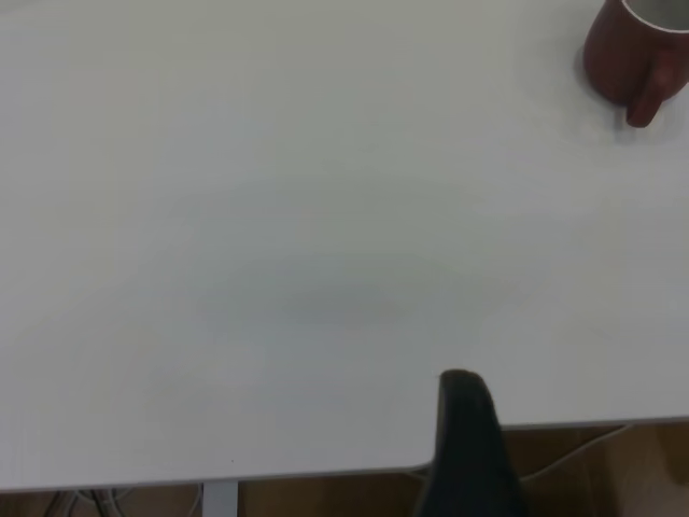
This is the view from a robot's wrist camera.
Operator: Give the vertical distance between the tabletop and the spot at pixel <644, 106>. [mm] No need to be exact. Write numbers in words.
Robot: thirty-eight millimetres
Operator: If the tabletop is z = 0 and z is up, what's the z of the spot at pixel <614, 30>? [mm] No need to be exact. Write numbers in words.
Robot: sixty-six millimetres
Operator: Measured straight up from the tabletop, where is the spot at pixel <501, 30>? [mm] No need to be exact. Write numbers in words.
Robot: zero millimetres
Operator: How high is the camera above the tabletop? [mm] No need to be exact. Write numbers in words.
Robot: four hundred sixty-six millimetres
